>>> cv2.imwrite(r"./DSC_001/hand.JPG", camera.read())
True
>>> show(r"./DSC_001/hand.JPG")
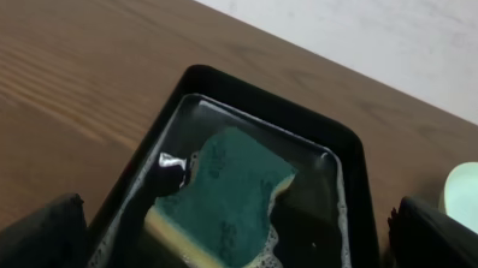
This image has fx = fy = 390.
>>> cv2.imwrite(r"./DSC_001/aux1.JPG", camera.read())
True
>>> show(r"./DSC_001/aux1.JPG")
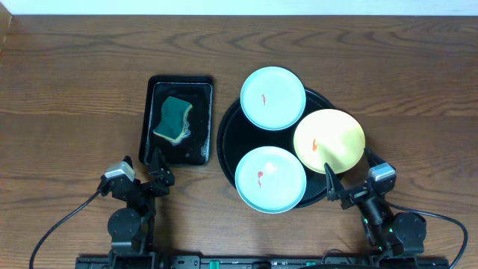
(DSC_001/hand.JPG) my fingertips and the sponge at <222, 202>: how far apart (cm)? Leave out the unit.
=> 17.8
